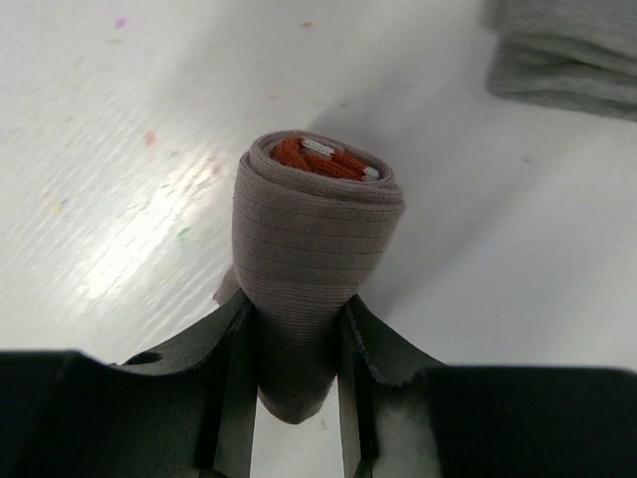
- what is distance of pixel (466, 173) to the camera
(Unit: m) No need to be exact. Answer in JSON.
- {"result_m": 0.16}
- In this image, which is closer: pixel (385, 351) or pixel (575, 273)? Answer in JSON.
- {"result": "pixel (385, 351)"}
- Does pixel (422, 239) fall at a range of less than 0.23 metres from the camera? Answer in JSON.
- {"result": true}
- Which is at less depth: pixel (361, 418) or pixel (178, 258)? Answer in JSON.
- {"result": "pixel (361, 418)"}
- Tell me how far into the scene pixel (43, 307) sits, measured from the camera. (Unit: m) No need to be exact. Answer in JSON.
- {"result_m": 0.16}
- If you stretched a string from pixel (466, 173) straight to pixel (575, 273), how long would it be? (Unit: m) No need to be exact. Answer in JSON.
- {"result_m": 0.07}
